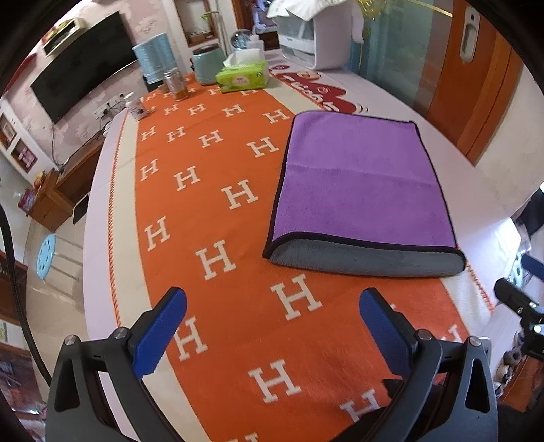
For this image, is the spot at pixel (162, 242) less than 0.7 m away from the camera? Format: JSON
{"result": true}
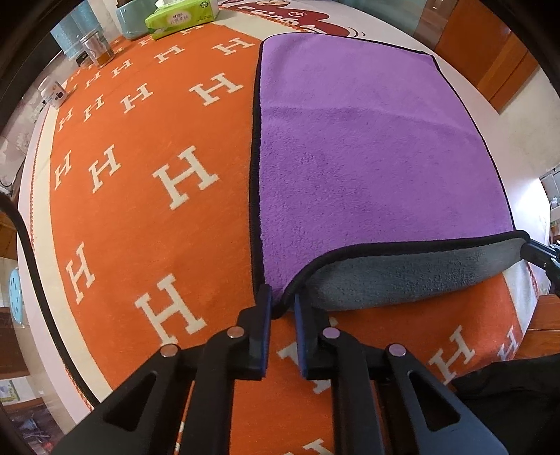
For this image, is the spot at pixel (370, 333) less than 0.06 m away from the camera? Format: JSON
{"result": false}
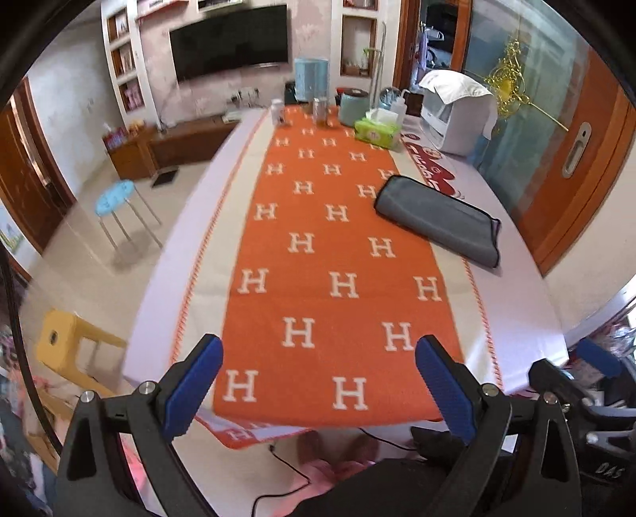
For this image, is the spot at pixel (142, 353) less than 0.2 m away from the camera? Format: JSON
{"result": false}
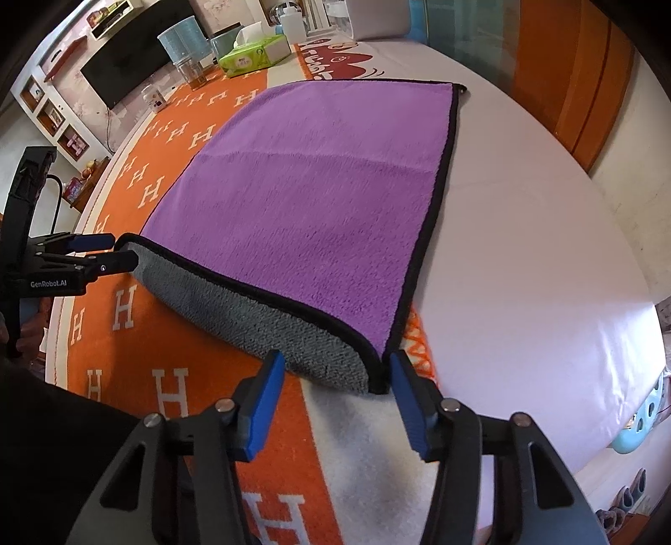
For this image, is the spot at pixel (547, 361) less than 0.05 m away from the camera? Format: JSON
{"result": false}
